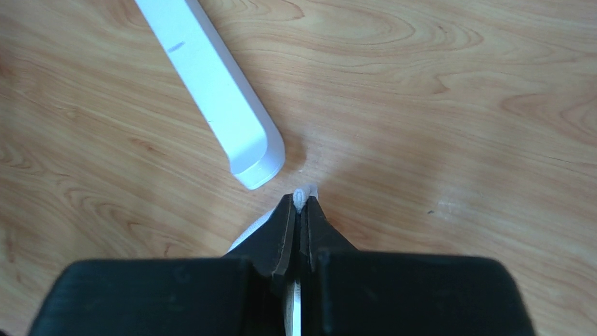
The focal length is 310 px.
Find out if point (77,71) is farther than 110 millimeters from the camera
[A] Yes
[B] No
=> [A] Yes
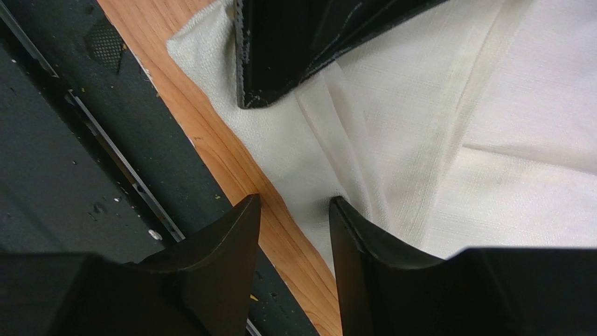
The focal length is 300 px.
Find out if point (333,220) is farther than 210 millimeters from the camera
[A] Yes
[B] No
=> [B] No
